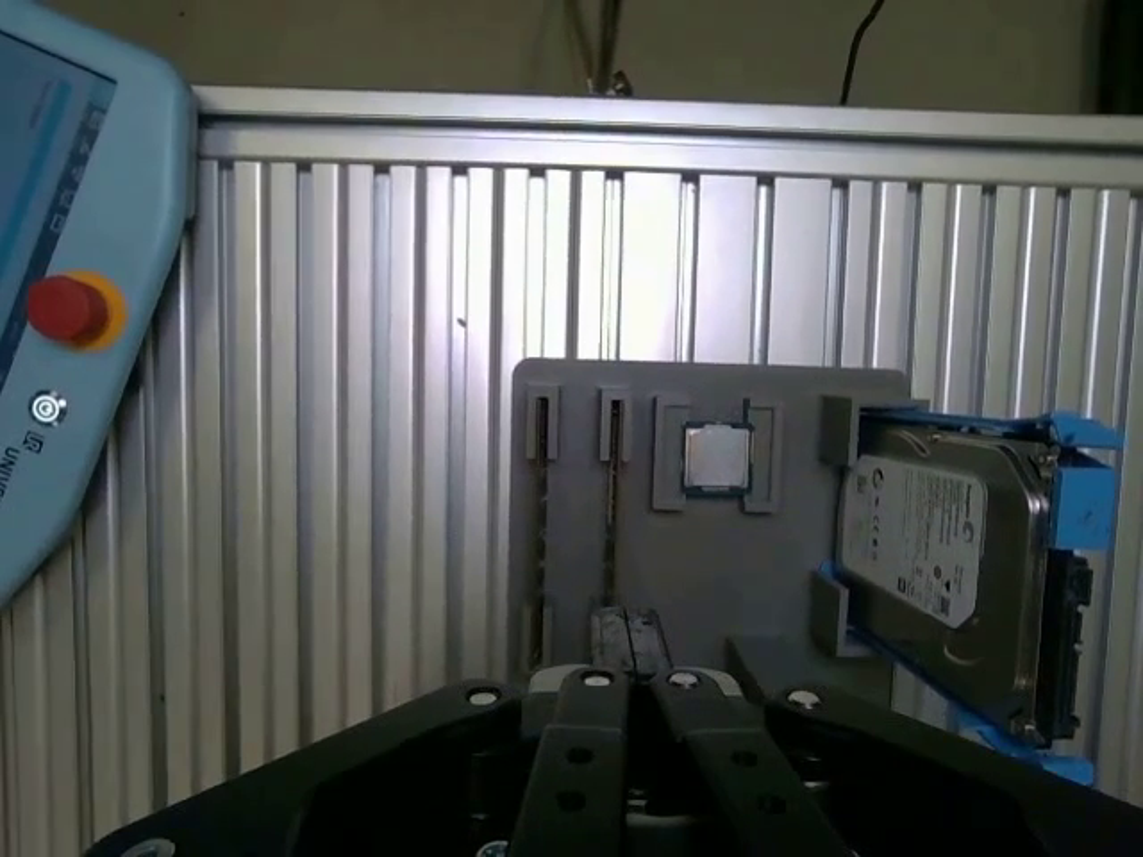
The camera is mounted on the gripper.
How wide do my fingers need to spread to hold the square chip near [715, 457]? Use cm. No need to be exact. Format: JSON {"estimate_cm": 3}
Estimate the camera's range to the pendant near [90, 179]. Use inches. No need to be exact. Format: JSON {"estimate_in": 13}
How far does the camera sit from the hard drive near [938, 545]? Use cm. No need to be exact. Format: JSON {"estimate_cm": 28}
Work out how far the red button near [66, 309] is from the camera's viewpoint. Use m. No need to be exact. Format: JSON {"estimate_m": 0.31}
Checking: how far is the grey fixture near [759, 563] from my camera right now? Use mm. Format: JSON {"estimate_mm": 370}
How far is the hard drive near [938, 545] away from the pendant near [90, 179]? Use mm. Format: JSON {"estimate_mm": 406}
